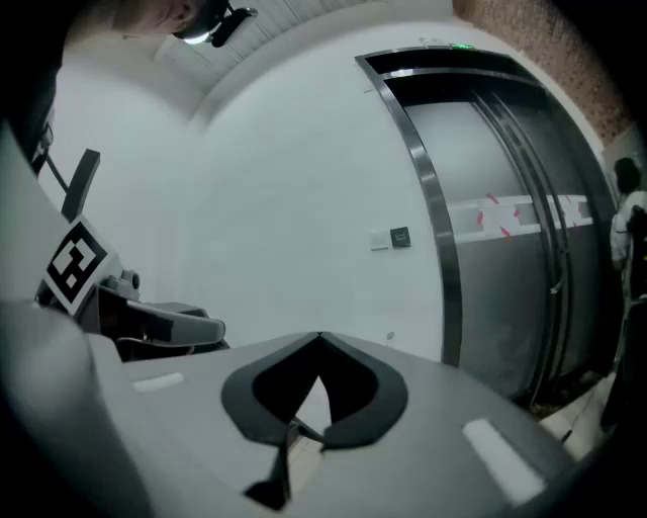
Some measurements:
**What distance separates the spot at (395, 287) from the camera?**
66.2 cm, roughly.

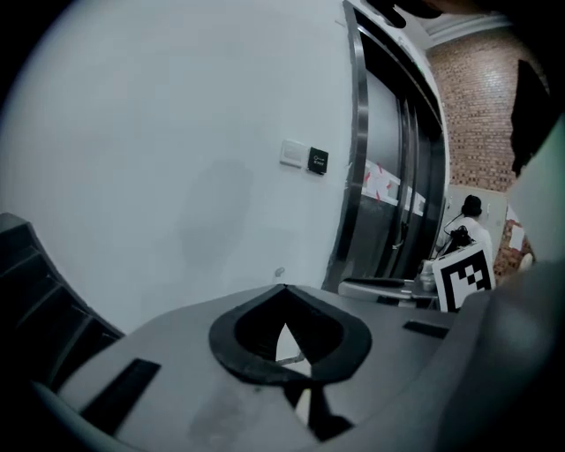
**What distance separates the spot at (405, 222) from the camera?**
103.0 cm, roughly.

